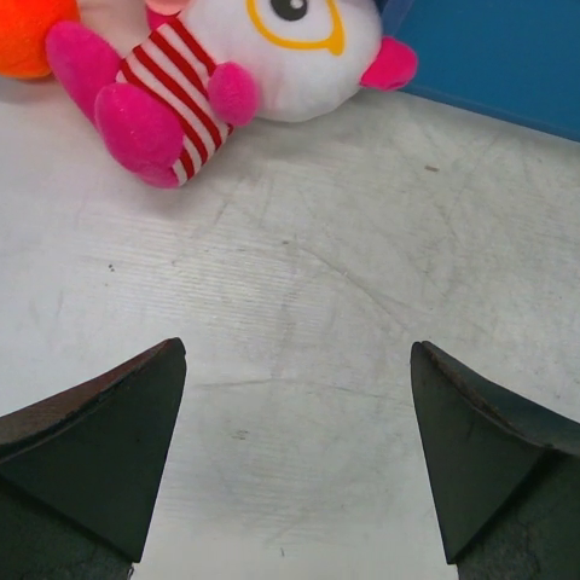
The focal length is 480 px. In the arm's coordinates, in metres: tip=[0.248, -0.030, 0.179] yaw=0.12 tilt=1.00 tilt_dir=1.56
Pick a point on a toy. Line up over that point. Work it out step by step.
Toy: at (225, 63)
Spot straight below the gripper: (262, 346)
Error right in the picture ≈ -0.027 m
Error up in the picture ≈ 0.144 m
Picture right, in the arm's axes = (cos(yaw), sin(yaw)) = (cos(0.12), sin(0.12)) = (0.993, 0.120)
Picture up, in the arm's axes = (-sin(yaw), cos(yaw)) = (-0.120, 0.993)
Move = error right × picture right + error up × picture up = -0.027 × (0.993, 0.120) + 0.144 × (-0.120, 0.993) = (-0.044, 0.140) m
Goal = tip + move = (0.248, -0.030) + (-0.044, 0.140) = (0.204, 0.110) m
Length of the move = √((-0.044)² + 0.140²) = 0.147 m
Lined up already (within 0.02 m)? 0.147 ≥ 0.02, so no
